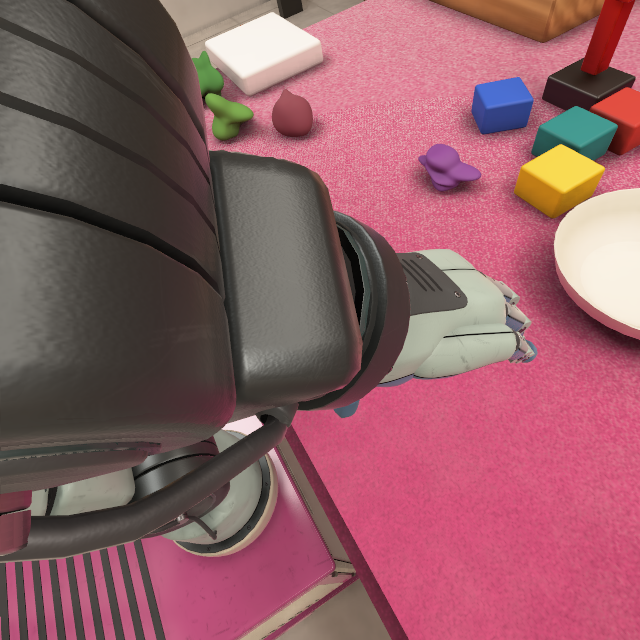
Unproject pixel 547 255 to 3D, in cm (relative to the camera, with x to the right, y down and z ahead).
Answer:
(35.9, -10.2, 62.2)

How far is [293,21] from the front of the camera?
10.435ft

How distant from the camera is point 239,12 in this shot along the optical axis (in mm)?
3458

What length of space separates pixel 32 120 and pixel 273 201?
59 mm

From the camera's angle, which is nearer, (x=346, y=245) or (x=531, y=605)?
(x=346, y=245)

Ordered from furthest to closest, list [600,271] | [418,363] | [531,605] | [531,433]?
[600,271] > [531,433] > [531,605] > [418,363]

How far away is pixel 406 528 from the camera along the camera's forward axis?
0.454 m

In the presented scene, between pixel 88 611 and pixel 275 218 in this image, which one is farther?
pixel 88 611

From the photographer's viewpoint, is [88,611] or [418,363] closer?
[418,363]

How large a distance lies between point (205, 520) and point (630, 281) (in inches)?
26.91

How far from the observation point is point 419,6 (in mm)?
1176

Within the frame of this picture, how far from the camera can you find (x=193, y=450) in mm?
464

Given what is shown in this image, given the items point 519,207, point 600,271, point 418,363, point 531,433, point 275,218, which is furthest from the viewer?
point 519,207

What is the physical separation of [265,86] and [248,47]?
14.4 cm

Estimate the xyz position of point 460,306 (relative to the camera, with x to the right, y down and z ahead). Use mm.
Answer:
(55, -5, 154)

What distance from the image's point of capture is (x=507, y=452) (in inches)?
18.85

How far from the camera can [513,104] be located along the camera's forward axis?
2.472ft

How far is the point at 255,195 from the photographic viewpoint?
0.313 ft

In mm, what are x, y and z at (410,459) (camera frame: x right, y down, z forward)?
(113, 175, 493)

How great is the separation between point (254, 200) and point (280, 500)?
0.641m

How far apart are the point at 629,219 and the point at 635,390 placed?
0.275 metres

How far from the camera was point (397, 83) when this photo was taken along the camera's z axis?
96.8cm

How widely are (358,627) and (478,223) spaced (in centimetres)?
104.7
